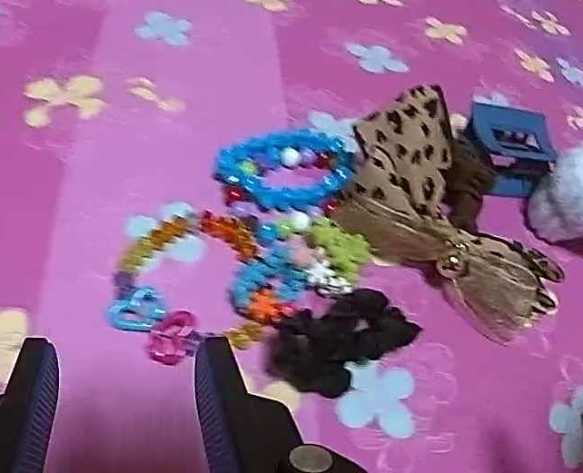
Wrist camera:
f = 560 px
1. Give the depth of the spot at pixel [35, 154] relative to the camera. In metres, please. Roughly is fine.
0.25 m
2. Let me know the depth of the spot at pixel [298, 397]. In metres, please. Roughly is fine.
0.22 m
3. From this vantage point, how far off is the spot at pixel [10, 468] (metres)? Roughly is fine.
0.07 m
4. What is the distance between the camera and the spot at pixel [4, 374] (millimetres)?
189 mm
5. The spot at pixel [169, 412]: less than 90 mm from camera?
no
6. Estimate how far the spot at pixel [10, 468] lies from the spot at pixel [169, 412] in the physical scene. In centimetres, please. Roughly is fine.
13 cm
